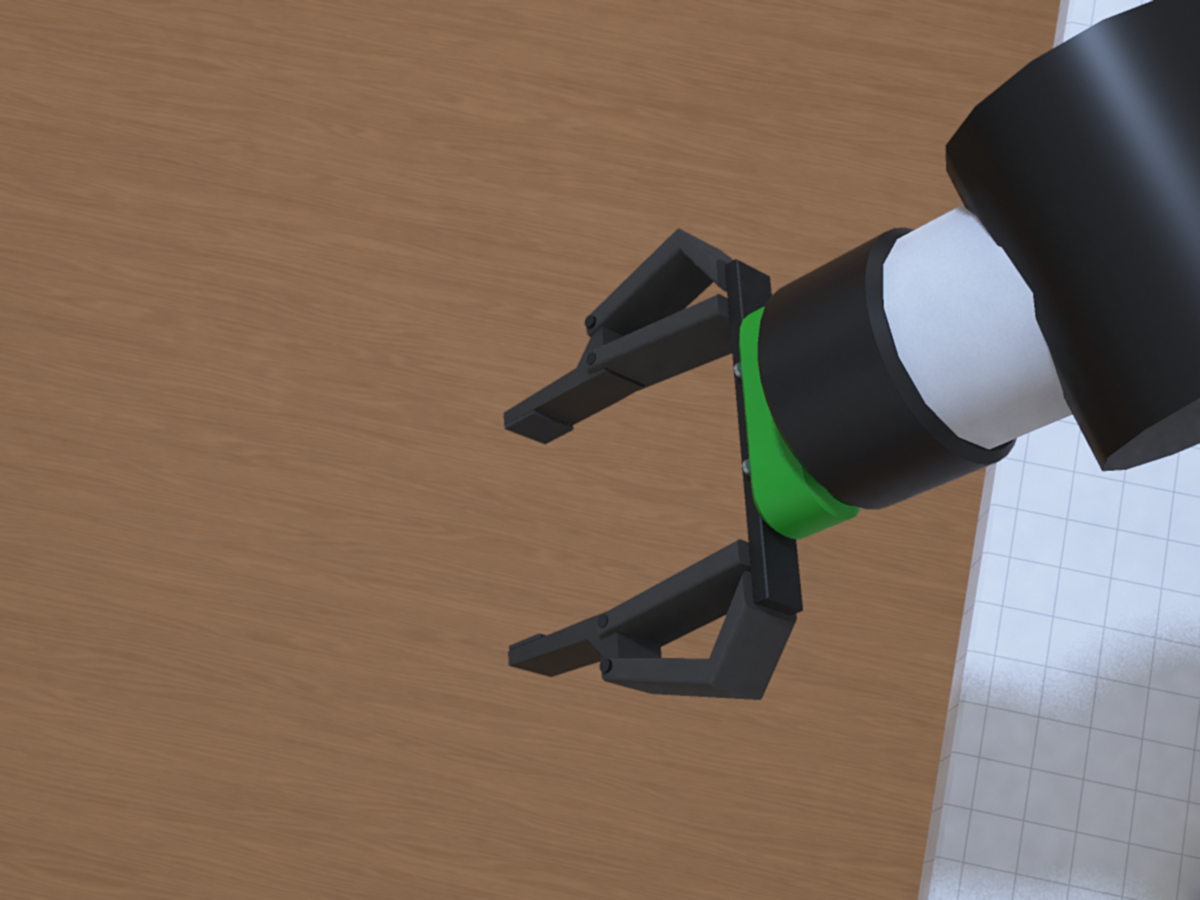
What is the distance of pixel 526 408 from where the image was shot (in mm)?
627

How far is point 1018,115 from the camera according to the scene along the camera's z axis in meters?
0.439

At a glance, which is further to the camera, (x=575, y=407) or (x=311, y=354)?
(x=311, y=354)

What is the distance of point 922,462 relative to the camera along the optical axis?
0.491 meters

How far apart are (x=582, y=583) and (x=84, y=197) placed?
1.945ft

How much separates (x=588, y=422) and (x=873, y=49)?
0.460m

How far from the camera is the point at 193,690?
1494mm

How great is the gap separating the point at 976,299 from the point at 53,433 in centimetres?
124.6

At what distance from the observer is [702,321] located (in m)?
0.567

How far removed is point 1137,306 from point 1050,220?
0.032m

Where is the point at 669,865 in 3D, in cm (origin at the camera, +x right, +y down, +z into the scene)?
(5.8, 34.6, 145.1)

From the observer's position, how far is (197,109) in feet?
5.403

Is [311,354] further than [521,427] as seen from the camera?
Yes

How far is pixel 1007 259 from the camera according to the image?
45.5 centimetres

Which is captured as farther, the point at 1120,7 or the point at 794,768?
the point at 794,768

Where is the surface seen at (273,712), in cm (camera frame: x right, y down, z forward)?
(-27.9, 22.4, 148.8)

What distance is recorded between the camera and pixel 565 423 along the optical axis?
0.633 m

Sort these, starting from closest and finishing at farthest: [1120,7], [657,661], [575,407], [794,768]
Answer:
1. [657,661]
2. [575,407]
3. [1120,7]
4. [794,768]

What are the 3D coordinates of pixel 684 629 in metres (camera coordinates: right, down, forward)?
(0.027, 0.058, 0.562)

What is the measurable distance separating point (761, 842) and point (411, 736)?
309 millimetres

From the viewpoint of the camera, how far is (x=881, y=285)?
48.4 centimetres

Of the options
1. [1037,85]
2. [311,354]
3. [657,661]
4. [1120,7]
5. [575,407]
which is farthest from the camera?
[311,354]

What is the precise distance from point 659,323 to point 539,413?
6.7cm
